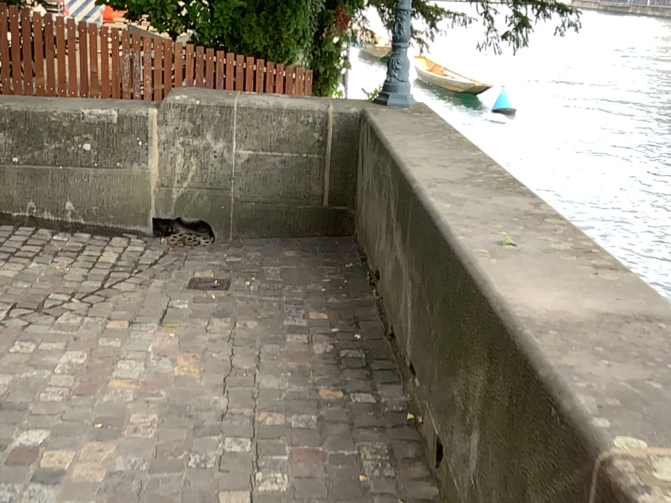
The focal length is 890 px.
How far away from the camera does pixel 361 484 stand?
262cm

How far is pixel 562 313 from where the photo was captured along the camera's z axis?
2.03 m

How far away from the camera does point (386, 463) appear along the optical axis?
2.75 m

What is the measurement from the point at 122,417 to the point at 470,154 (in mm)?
1893

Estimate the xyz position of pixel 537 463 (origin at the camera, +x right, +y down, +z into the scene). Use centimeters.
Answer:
(39, 41, 174)

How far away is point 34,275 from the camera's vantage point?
426cm

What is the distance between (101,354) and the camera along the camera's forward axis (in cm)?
339

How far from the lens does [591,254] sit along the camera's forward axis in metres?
2.53

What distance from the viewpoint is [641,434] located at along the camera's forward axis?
1.50 meters

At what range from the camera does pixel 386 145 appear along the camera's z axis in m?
4.13

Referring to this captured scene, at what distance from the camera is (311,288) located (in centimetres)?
443

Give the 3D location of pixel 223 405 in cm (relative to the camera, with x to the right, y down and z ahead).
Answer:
(-38, 52, 305)

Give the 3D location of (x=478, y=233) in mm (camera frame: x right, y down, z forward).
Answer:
(421, -53, 2635)

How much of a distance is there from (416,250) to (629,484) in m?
1.88
